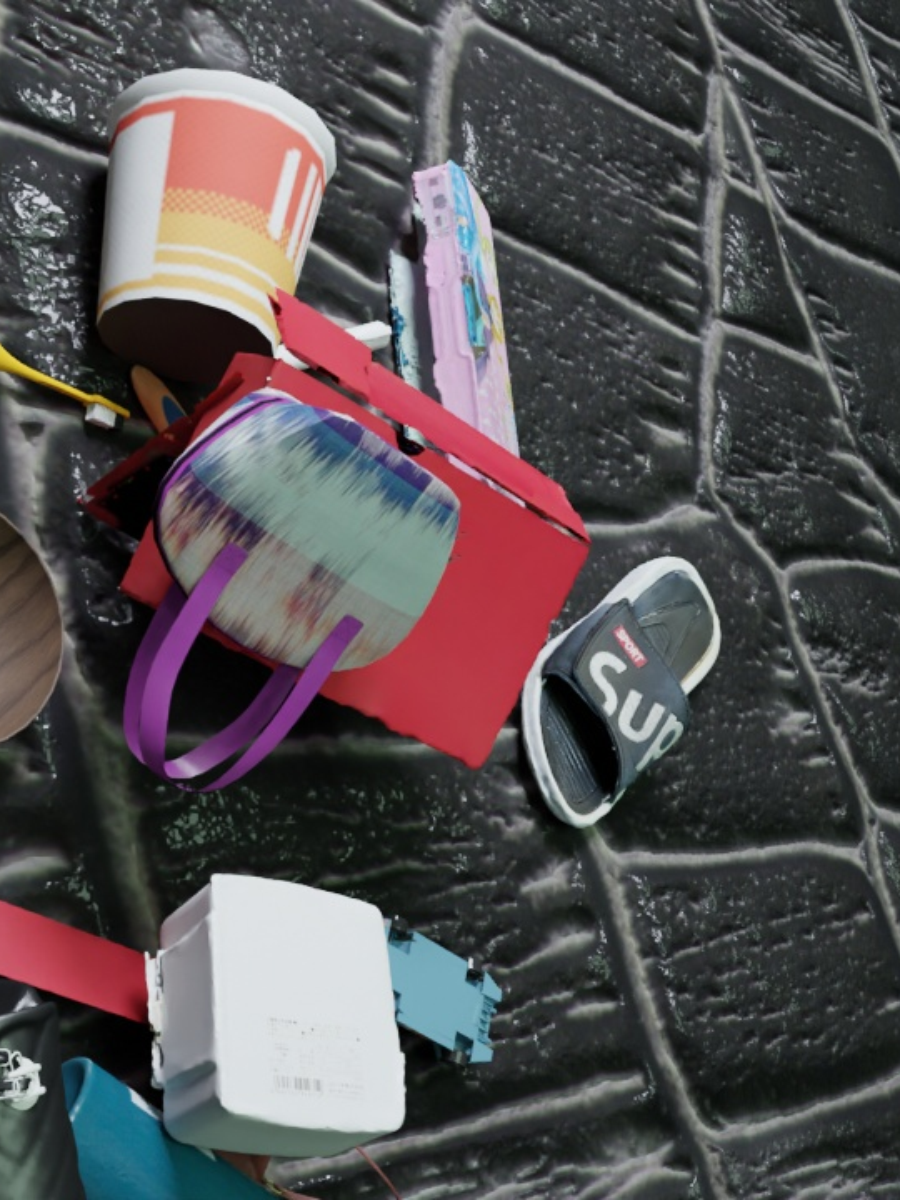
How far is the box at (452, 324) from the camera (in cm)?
99.2
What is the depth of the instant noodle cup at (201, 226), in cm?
81.0
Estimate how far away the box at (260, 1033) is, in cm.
67.8
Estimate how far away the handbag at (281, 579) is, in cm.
65.7
